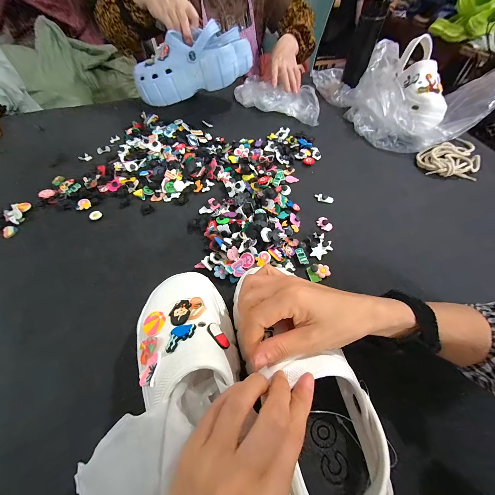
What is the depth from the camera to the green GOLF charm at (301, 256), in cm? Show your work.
Edges: (298, 247), (305, 265)
Real size parallel to the image plane ~ 3.1 cm
Size in pixels = sqrt((305 - 298)**2 + (265 - 247)**2) = 19 px
Focal length ~ 220 px
Distance = focal length * real size / size in pixels = 220 * 3.1 / 19 = 35.9 cm
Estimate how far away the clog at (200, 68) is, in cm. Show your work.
Edges: (133, 79), (249, 43)
Real size parallel to the image plane ~ 27.5 cm
Size in pixels = sqrt((249 - 133)**2 + (79 - 43)**2) = 121 px
Distance = focal length * real size / size in pixels = 220 * 27.5 / 121 = 50.0 cm
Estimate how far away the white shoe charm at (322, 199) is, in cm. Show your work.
Edges: (314, 196), (333, 200)
Real size parallel to the image plane ~ 4.1 cm
Size in pixels = sqrt((333 - 314)**2 + (200 - 196)**2) = 19 px
Distance = focal length * real size / size in pixels = 220 * 4.1 / 19 = 47.5 cm
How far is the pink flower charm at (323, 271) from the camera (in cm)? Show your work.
Edges: (322, 264), (322, 278)
Real size parallel to the image plane ~ 2.3 cm
Size in pixels = 278 - 264 = 14 px
Distance = focal length * real size / size in pixels = 220 * 2.3 / 14 = 36.1 cm
